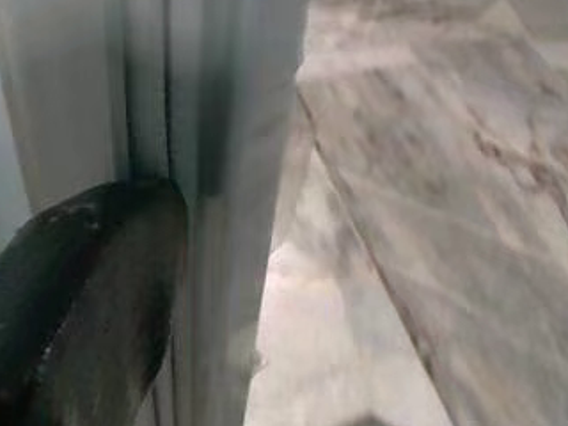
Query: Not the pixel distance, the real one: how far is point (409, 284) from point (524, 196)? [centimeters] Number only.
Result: 31.4
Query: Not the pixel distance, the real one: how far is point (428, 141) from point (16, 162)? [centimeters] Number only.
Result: 122.7
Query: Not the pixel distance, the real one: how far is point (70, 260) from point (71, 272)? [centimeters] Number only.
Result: 0.2
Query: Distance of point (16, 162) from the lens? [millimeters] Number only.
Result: 109
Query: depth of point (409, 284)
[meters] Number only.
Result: 1.074
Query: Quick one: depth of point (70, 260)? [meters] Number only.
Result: 0.073
